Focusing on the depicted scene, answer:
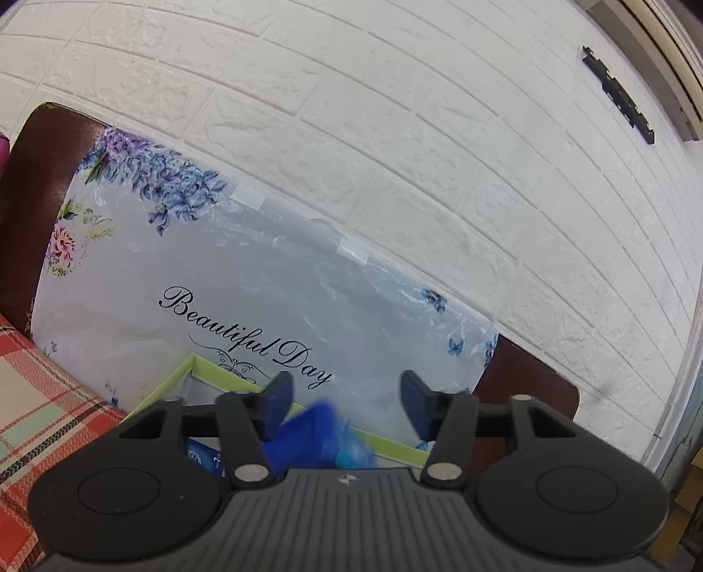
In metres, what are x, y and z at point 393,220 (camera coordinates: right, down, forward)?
(0.048, -0.079, 0.326)

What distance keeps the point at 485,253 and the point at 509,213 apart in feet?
0.204

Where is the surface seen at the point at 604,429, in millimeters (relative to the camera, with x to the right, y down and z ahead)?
(485, 247, 433)

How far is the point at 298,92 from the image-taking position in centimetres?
29.5

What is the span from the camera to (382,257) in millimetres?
324

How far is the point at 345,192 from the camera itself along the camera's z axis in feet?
1.032

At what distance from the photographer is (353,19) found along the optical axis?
29.2cm

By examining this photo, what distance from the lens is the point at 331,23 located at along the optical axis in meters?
0.289

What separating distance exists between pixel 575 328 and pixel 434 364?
0.251 metres

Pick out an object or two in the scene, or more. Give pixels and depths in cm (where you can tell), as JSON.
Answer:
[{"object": "lime-green box", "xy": [193, 365], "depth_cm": 27.6}, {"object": "blue gum container", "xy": [317, 440]}]

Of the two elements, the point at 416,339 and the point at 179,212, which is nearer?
the point at 179,212

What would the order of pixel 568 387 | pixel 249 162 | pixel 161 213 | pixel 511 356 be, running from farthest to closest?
pixel 568 387
pixel 511 356
pixel 249 162
pixel 161 213

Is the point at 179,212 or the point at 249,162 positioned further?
the point at 249,162

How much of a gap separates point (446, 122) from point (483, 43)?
17.2 centimetres

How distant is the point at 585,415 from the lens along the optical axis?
0.414 metres

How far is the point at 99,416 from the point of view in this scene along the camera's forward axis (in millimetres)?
227

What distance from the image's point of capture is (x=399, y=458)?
1.021ft

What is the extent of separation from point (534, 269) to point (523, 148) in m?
0.158
